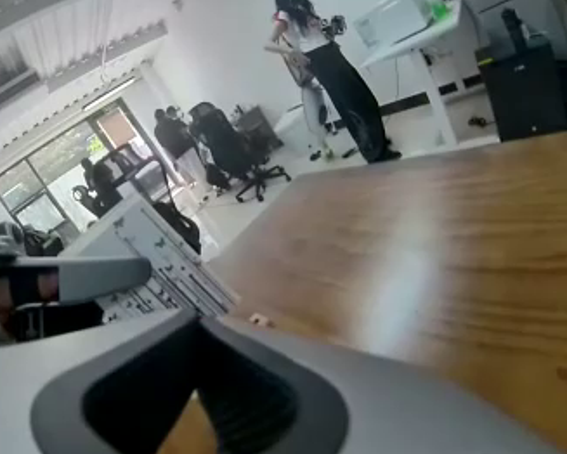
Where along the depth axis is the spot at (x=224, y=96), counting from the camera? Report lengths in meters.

3.88 meters.

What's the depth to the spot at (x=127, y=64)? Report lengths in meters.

3.37 meters.

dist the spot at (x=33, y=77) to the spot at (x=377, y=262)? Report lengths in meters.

3.58 meters.

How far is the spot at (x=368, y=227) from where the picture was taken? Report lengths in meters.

0.39 meters.

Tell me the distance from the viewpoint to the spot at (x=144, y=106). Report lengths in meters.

3.71 meters.

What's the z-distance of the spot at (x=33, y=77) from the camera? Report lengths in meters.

1.72 meters.

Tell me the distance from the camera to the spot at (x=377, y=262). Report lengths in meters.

0.34 meters.

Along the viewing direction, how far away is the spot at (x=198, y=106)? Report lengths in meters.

2.21 meters.

